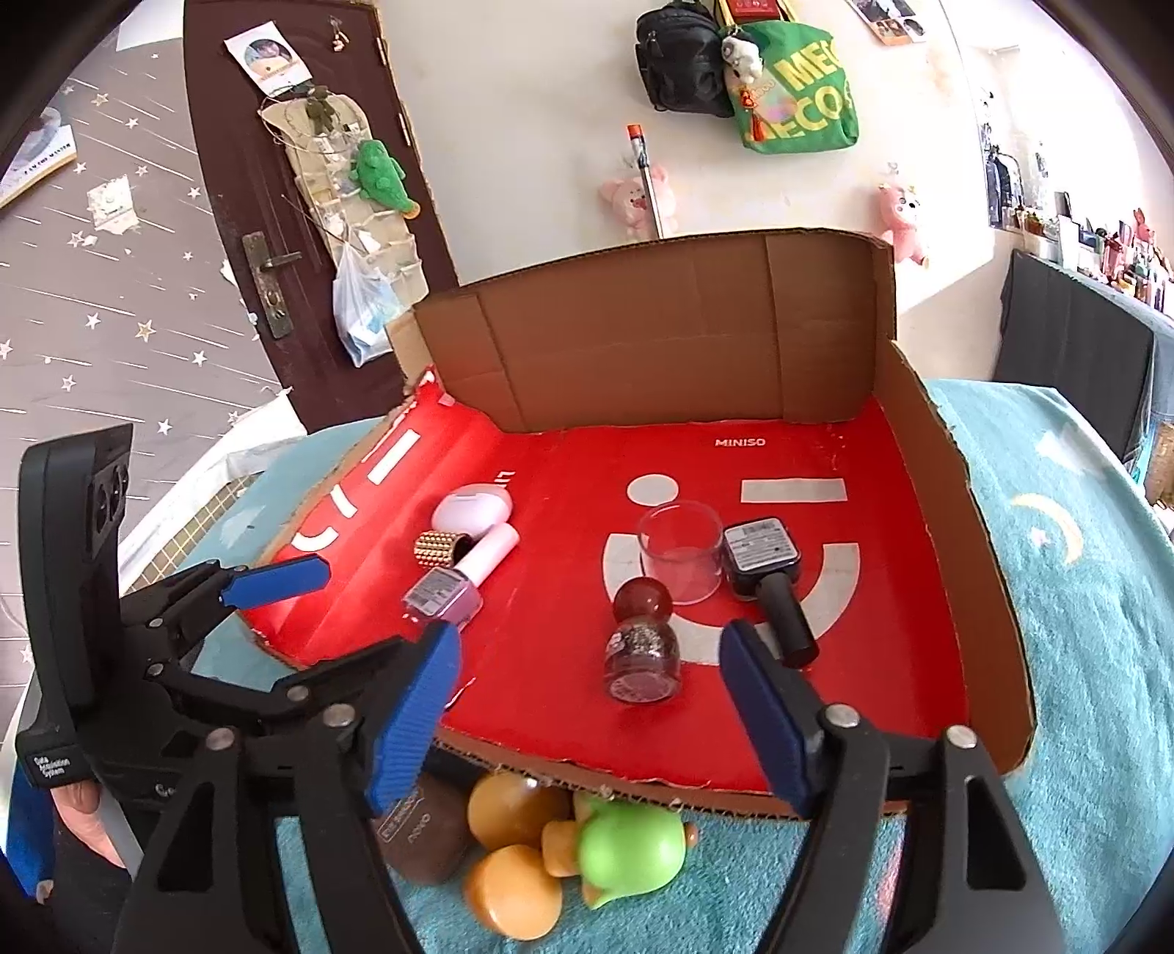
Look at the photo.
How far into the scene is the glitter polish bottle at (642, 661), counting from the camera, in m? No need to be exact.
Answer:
0.16 metres
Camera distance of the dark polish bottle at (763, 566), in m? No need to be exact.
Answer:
0.19 metres
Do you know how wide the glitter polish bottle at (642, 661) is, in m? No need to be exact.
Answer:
0.03 metres
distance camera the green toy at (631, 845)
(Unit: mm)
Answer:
108 millimetres
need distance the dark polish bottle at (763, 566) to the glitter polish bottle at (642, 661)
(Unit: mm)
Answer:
71 millimetres
